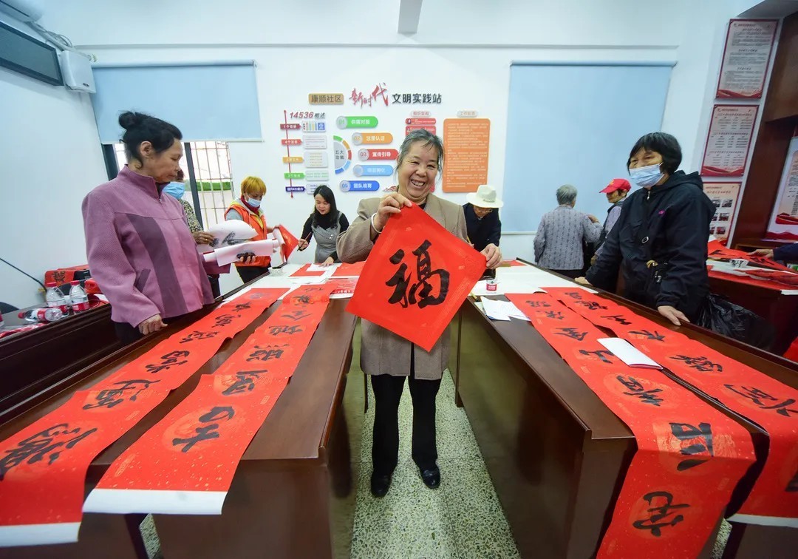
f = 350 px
- I'd like to know the width of the person wearing white face mask at pixel <659, 234>. Tell me briefly.
- Somewhere near 1.5 ft.
- Distance from camera: which is greater, the man wearing white bucket hat at pixel <484, 221> or the dark handbag at pixel <735, 322>? Tell me briefly.
- Probably the man wearing white bucket hat.
- How far does the person wearing white face mask at pixel <659, 234> lie from the point of view of this shot? Tell me briefly.
- The depth is 5.2 ft.
- Which of the black trousers at pixel <391, 421> and the woman wearing red cap at pixel <615, 209> is at the greater distance from the camera? Tell me briefly.
- I think the woman wearing red cap.
